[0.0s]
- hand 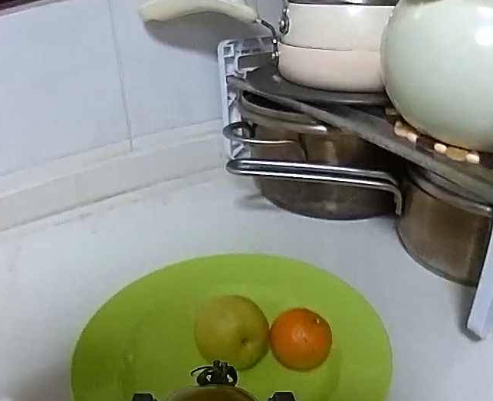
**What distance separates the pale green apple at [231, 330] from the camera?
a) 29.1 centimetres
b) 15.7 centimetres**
a

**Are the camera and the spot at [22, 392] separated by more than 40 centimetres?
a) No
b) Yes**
a

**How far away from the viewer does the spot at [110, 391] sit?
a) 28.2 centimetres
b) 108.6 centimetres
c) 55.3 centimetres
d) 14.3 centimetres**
a

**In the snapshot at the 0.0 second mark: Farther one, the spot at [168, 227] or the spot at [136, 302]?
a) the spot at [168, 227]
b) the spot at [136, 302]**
a

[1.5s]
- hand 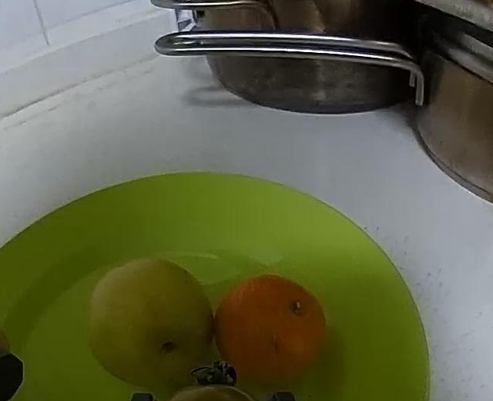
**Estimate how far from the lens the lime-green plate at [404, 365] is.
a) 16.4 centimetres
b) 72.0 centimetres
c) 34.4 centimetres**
a

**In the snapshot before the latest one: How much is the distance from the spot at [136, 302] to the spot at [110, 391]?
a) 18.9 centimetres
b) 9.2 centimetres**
b

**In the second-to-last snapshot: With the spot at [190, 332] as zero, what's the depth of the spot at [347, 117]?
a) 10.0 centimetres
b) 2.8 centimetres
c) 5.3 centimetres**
c

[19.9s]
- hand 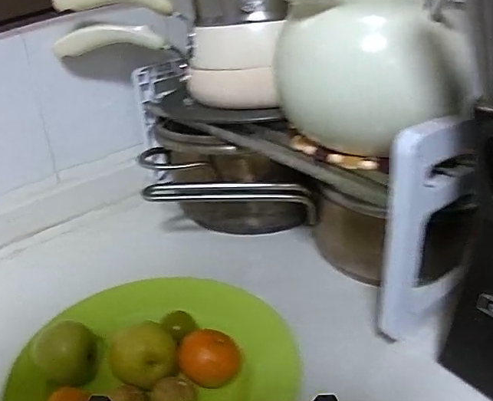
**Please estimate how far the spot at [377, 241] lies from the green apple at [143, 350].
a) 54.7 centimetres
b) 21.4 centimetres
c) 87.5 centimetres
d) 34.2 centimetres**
b

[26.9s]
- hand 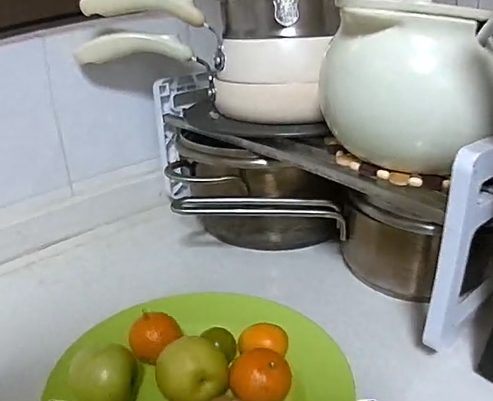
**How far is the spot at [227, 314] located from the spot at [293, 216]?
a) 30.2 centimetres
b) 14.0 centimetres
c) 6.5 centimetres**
b

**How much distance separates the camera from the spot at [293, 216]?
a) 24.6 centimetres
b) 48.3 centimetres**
b

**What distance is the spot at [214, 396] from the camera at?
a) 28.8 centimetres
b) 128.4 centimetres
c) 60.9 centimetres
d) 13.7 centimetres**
a

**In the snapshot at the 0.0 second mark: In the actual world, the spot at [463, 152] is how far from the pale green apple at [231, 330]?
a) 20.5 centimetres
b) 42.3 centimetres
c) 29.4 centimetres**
a

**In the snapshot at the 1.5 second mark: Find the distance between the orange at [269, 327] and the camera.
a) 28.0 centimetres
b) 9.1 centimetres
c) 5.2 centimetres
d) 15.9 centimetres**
d

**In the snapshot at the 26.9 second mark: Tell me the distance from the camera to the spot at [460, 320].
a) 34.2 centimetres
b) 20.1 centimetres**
a

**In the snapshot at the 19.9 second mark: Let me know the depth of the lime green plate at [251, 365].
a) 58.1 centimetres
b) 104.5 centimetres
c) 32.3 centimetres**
c

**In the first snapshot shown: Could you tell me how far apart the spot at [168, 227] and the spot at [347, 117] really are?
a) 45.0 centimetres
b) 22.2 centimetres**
b

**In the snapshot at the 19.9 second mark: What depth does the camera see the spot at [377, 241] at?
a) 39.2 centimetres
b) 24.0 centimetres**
a

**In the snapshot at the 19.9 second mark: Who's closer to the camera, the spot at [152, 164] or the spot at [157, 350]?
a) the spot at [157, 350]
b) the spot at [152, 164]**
a

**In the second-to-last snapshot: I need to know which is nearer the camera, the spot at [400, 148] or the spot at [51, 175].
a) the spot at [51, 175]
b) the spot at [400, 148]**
b

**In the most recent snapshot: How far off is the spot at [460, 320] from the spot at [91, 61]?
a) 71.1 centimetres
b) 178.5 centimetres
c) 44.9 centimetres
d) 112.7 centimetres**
c

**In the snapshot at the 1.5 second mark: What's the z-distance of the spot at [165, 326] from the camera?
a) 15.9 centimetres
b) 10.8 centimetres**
a

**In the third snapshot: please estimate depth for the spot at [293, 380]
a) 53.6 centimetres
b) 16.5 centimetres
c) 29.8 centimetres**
c

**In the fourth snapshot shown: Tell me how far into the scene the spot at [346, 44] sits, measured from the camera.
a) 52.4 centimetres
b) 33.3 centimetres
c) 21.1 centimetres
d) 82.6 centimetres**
b

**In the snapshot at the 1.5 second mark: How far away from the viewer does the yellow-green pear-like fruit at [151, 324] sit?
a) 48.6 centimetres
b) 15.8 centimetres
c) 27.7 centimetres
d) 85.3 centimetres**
b

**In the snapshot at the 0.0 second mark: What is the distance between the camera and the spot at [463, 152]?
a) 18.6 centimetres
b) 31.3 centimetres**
b

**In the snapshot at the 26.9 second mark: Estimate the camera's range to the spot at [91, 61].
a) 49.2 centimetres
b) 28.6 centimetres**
a

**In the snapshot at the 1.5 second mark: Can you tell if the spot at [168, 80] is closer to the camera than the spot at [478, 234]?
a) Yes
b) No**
b

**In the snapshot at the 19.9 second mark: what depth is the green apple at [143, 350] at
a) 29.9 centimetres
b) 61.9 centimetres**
a

